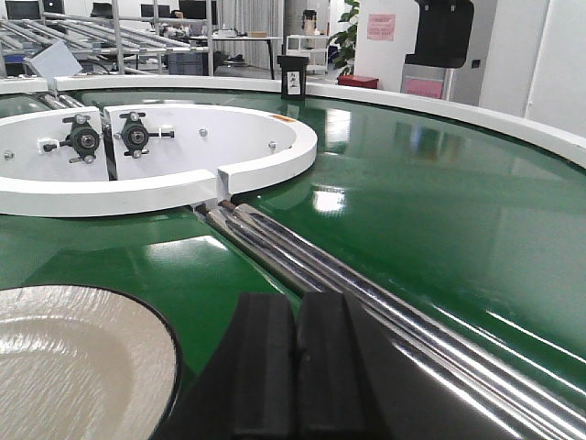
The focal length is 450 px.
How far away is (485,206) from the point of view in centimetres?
66.7

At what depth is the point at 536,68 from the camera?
2.864 m

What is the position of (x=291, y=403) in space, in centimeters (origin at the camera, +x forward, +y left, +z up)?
(7.8, 0.0, -3.4)

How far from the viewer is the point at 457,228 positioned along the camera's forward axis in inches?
23.29

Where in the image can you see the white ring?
[184,188]

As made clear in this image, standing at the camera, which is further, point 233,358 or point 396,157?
point 396,157

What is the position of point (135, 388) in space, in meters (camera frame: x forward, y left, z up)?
(0.274, 0.093, -0.110)

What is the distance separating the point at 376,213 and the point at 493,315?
9.37 inches

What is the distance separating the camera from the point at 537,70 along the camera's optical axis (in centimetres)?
285.6

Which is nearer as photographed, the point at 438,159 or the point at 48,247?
the point at 48,247

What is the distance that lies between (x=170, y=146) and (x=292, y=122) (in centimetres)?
32.3

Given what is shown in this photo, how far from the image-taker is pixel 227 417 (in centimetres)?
7.3

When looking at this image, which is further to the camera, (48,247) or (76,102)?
(76,102)

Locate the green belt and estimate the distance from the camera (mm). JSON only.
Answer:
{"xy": [439, 203], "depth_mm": 673}

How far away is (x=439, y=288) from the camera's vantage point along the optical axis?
0.461 metres

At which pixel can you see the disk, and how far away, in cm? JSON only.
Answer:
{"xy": [74, 368], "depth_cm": 29.7}

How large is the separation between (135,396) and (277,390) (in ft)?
0.736

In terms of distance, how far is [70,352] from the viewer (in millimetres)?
307

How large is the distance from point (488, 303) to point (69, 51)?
185.4cm

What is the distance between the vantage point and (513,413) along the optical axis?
32.2 cm
